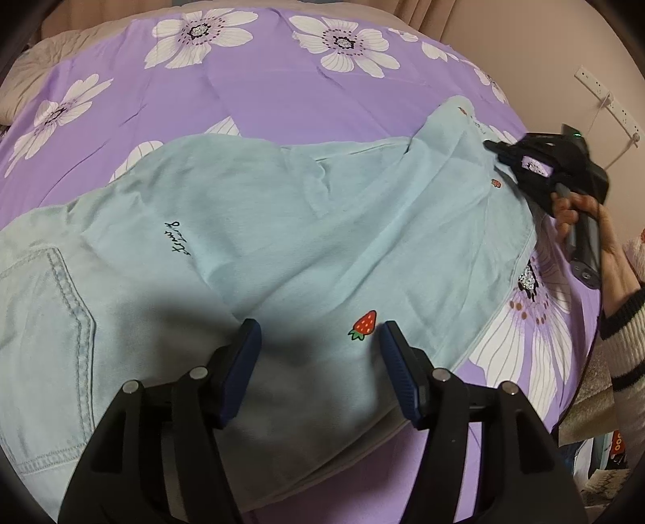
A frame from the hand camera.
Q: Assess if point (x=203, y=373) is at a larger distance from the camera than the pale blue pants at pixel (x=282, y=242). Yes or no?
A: No
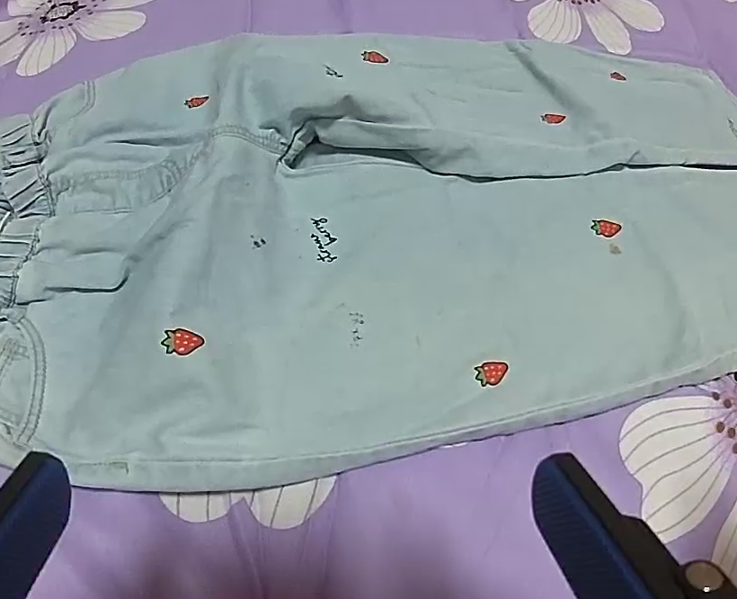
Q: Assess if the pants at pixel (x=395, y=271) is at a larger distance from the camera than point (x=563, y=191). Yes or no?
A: No
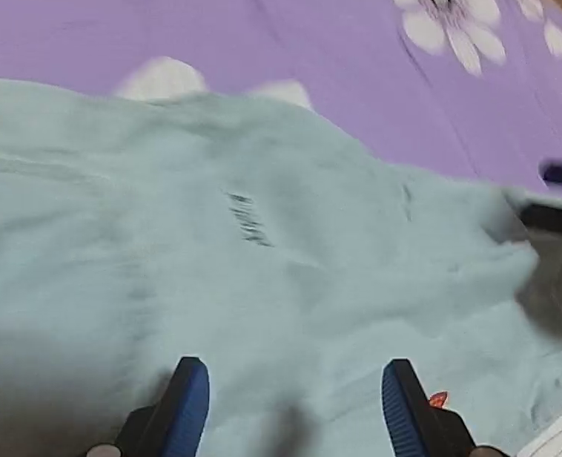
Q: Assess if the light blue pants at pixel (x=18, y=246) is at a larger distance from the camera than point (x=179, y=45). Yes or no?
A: No
